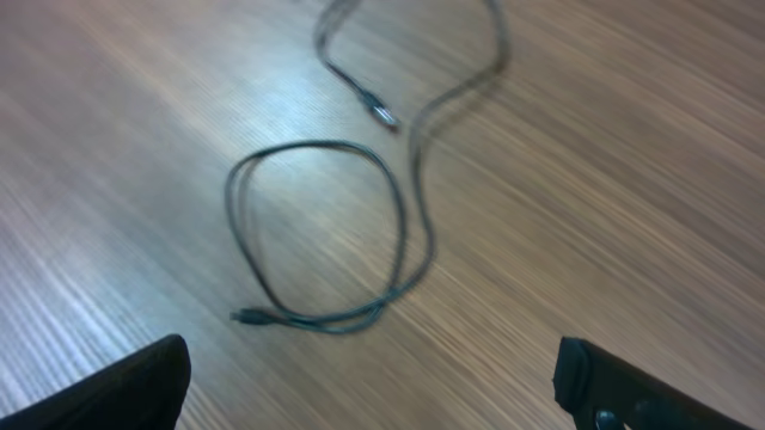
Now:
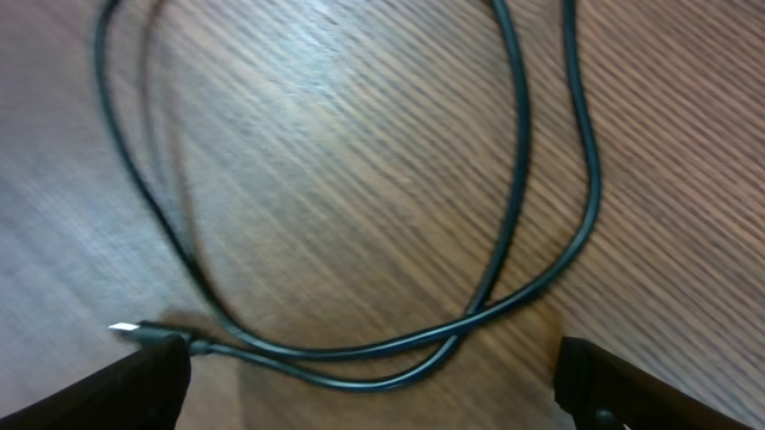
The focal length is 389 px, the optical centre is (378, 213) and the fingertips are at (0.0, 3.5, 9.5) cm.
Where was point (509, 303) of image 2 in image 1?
[400, 290]
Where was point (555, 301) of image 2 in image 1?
[419, 289]
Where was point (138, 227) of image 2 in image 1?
[237, 269]
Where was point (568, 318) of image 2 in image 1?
[425, 296]
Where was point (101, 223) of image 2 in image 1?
[218, 269]
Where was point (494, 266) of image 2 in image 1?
[393, 276]
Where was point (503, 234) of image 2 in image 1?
[397, 262]
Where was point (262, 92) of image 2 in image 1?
[294, 208]
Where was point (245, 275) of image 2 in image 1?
[288, 287]
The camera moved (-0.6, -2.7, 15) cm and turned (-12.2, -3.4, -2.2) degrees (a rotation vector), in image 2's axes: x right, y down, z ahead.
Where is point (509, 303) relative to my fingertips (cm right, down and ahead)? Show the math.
In image 1: (400, 290)
Lens distortion: small
Corrected for the turn = (400, 290) rotated by (12.2, 3.4, 2.2) degrees = (421, 208)
Disparity in y = 208 − 303 = -95 px
Pixels from centre = 208 − 213 = -5 px
Depth = (focal length × move down − pixels from centre × move ahead) / disparity = (389 × (-2.7) − (-5) × 15) / (-95) = (-1050.3 − (-75)) / (-95) = -975.3 / (-95) = 10.3 cm
Right of the camera = (x − centre x) × depth / focal length = (509 − 378) × 10.3 / 389 = 3.5 cm
Down from the camera = (y − centre y) × depth / focal length = (303 − 213) × 10.3 / 389 = 2.4 cm
Offset = (right, down, depth) − fingertips = (3.5, 2.4, 10.3) − (0.0, 3.5, 9.5) = (3.5, -1.1, 0.8) cm
Between the fingers? maybe
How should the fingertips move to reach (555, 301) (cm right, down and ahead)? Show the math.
In image 1: (419, 289)
Lens distortion: small
Corrected for the turn = (419, 289) rotated by (12.2, 3.4, 2.2) degrees = (440, 207)
Disparity in x = 440 − 555 = -115 px
Pixels from centre = 440 − 378 = 62 px
Depth = (focal length × move right − pixels from centre × move ahead) / disparity = (389 × (-0.6) − 62 × 15) / (-115) = (-233.4 − 930) / (-115) = -1163.4 / (-115) = 10.1 cm
Right of the camera = (x − centre x) × depth / focal length = (555 − 378) × 10.1 / 389 = 4.6 cm
Down from the camera = (y − centre y) × depth / focal length = (301 − 213) × 10.1 / 389 = 2.3 cm
Offset = (right, down, depth) − fingertips = (4.6, 2.3, 10.1) − (0.0, 3.5, 9.5) = (4.6, -1.2, 0.6) cm
Between the fingers? maybe
